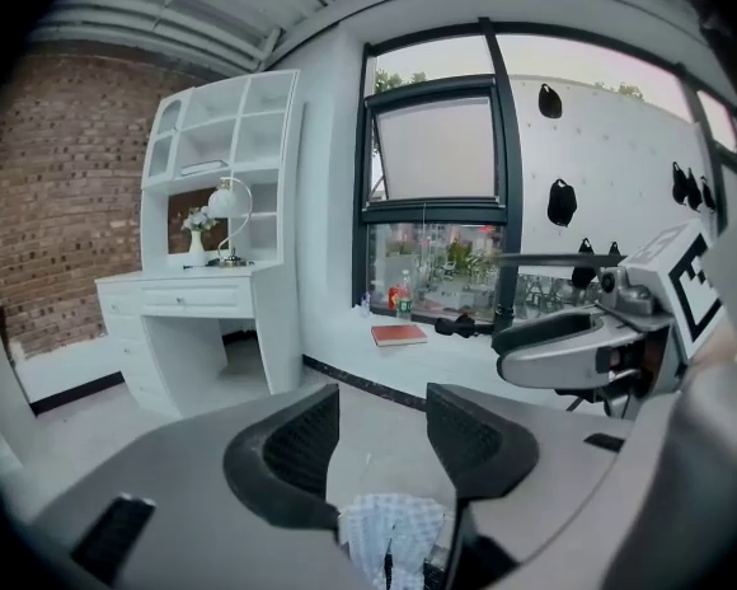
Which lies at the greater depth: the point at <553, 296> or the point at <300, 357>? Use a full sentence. Between the point at <300, 357> and the point at <553, 296>, the one that lies farther from the camera is the point at <300, 357>.
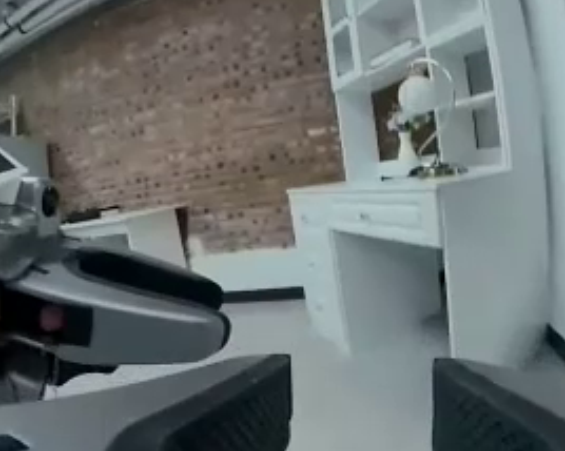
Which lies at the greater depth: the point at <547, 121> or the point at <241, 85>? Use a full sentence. Between the point at <241, 85> and the point at <547, 121>, the one that lies farther from the camera is the point at <241, 85>.
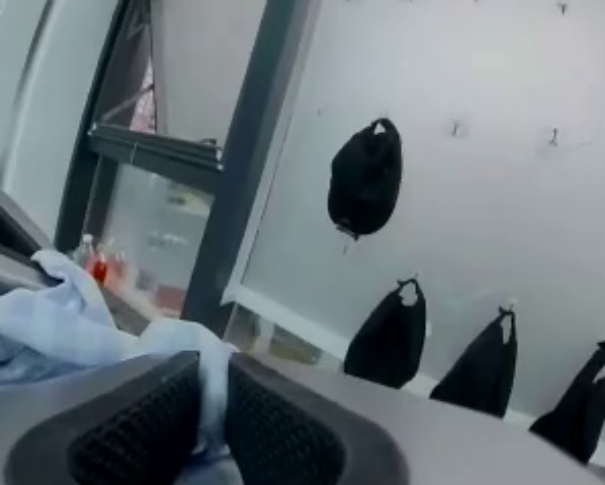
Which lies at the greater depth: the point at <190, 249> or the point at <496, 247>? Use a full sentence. Between the point at <496, 247> and the point at <190, 249>, the one that lies farther from the camera is the point at <190, 249>.
